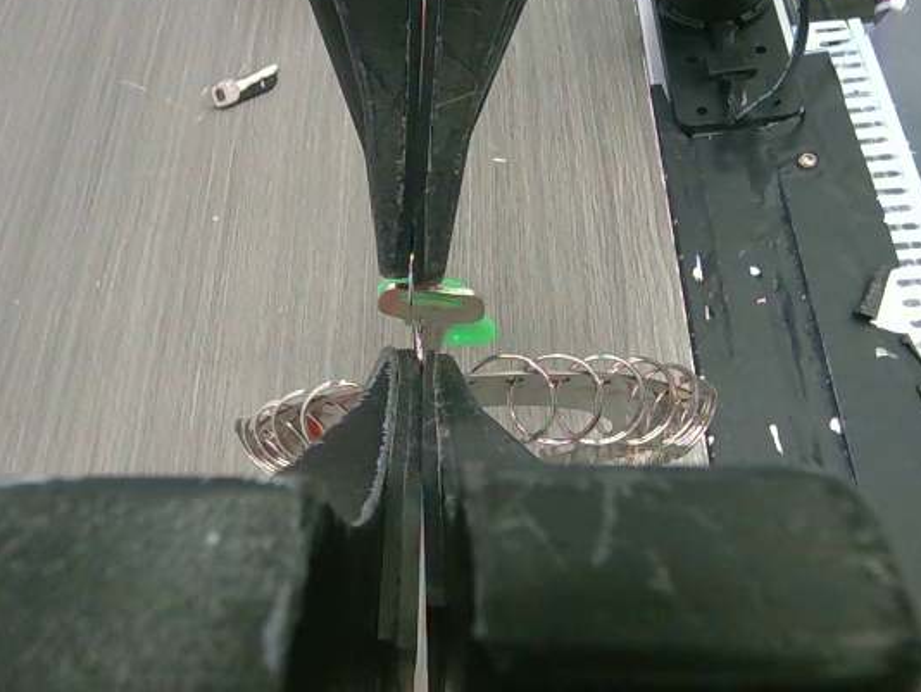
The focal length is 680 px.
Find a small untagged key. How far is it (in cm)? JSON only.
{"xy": [231, 92], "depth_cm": 49.8}
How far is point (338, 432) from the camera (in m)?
0.095
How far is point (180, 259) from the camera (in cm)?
44.6
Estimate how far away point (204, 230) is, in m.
0.453
